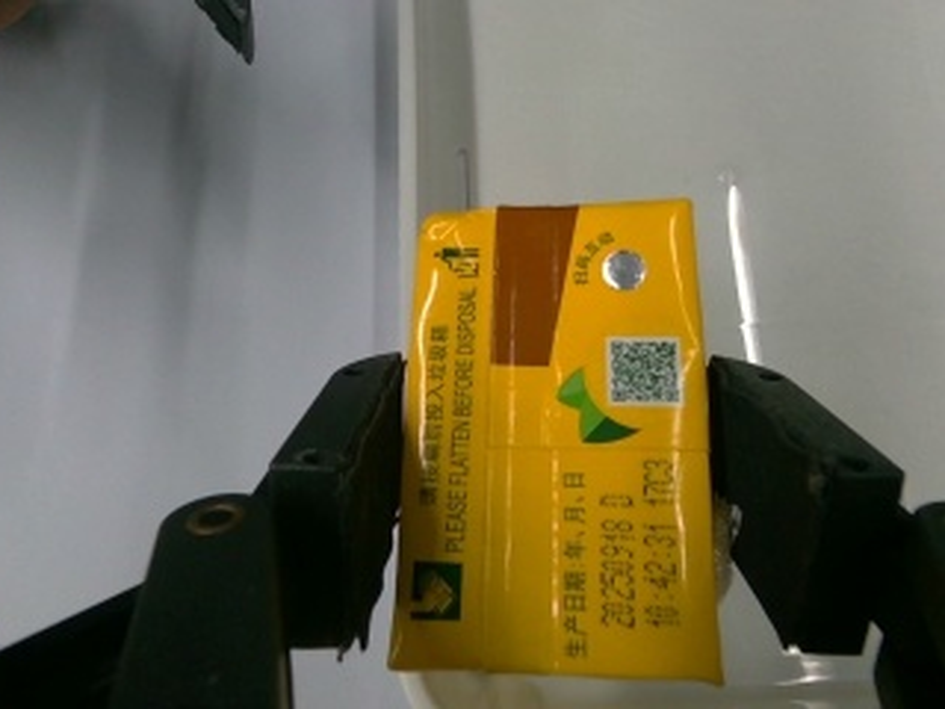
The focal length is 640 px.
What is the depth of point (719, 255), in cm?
20.6
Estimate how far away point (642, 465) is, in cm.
8.2
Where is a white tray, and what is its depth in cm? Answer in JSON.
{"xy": [896, 140], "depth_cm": 21.3}
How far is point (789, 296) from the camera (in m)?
0.20
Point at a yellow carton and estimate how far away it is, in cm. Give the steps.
Location: (556, 580)
Opposite edges: (555, 208), (555, 672)
Span in pixels = 672 - 208 = 464 px
True span: about 6.1 cm
Distance = focal length * true span / span in pixels = 640 * 6.1 / 464 = 8.4 cm
